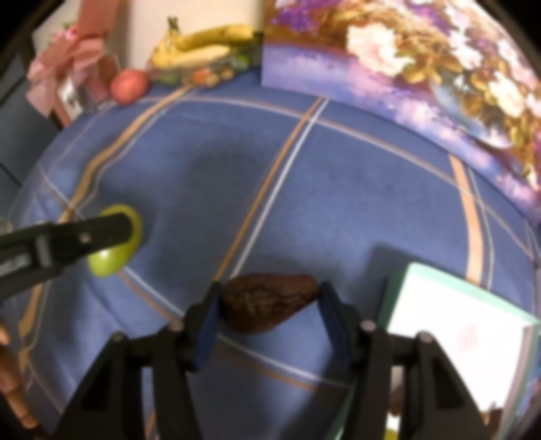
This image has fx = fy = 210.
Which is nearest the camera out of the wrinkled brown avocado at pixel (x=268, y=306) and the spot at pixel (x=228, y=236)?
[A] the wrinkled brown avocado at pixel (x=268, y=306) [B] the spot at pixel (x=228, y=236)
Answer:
A
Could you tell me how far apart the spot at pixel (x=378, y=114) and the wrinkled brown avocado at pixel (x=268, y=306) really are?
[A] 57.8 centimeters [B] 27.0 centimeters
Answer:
B
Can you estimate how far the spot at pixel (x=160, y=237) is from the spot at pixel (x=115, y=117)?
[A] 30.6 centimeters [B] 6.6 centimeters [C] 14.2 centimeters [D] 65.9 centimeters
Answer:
A
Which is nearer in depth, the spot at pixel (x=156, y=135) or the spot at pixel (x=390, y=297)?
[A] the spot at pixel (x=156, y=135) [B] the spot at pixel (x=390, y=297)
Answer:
B
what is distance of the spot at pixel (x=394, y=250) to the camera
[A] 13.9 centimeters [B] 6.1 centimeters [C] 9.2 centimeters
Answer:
A
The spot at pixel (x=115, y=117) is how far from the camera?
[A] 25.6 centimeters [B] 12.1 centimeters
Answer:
A
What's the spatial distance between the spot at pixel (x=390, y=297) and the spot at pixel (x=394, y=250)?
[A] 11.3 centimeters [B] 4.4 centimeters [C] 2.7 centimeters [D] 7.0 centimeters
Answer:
B
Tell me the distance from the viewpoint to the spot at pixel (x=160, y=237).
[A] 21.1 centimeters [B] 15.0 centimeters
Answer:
B
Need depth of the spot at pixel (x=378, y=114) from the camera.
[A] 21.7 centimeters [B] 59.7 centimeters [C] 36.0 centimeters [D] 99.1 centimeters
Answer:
A
